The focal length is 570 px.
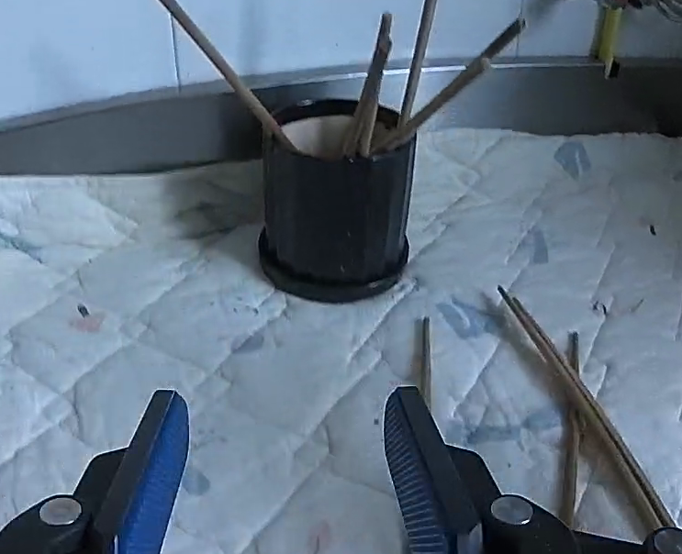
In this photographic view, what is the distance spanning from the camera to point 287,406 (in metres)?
0.323

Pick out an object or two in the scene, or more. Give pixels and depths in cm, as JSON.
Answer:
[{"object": "black holder", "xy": [339, 204], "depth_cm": 35.8}, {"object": "quilted table", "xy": [120, 314], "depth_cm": 37.4}]

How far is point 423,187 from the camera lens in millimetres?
506

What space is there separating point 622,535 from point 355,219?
0.833 ft

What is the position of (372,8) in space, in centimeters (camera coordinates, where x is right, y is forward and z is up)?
(3.1, 44.5, 22.8)

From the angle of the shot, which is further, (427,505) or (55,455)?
(55,455)

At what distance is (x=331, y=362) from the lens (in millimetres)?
353

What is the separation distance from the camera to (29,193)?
0.390 m

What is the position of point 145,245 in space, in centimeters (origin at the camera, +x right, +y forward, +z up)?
(-15.7, 43.5, 2.5)

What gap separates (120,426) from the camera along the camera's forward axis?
0.300m

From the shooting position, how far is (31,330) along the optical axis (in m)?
0.353

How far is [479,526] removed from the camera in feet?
0.248

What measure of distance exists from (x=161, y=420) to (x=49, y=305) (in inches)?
12.79

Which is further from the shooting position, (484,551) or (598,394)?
(598,394)

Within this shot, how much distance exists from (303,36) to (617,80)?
0.365 meters

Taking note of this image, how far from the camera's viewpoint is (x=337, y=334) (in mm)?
373

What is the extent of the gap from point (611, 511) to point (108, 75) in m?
0.458

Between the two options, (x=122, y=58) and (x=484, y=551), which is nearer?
(x=484, y=551)
